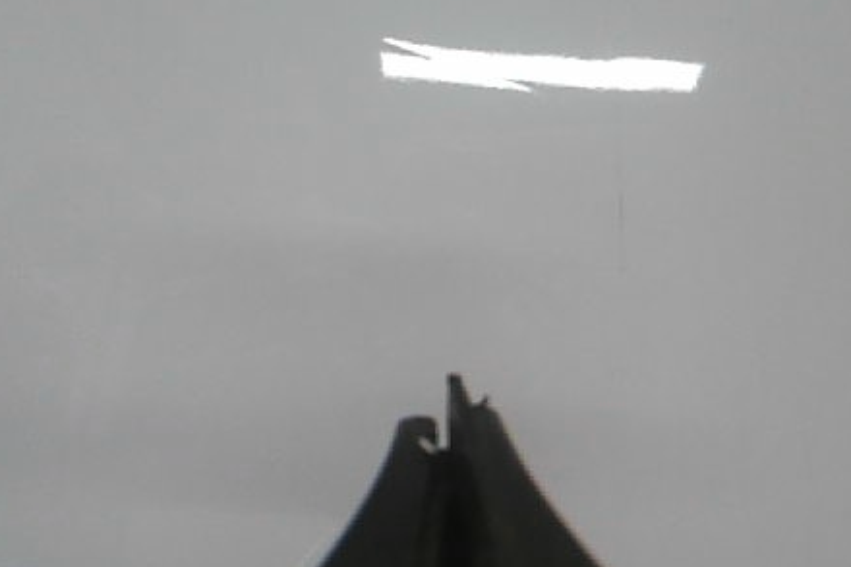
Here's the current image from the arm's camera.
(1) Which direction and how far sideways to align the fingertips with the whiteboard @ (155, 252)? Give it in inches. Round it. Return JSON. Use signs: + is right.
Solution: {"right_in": -4}
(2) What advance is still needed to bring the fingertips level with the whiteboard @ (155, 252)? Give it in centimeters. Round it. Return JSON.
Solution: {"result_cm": 23}
